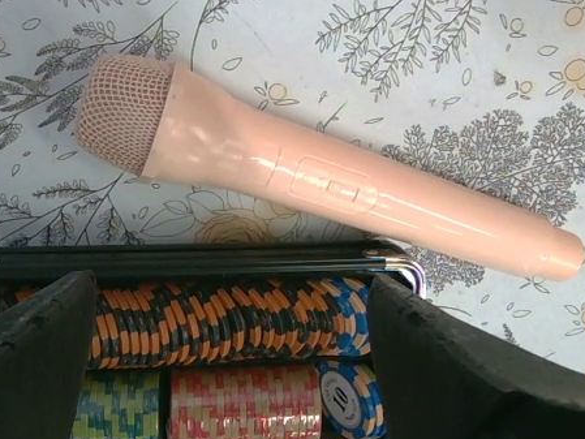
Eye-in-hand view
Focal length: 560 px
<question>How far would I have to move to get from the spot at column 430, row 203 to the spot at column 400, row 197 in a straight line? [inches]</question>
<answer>0.6 in</answer>
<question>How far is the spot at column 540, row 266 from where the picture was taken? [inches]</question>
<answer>10.6 in</answer>
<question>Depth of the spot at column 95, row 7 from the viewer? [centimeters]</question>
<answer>22.3 cm</answer>
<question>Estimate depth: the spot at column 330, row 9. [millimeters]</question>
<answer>241 mm</answer>
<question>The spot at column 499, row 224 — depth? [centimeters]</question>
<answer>26.1 cm</answer>
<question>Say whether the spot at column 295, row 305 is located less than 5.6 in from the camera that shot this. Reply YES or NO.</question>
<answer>NO</answer>
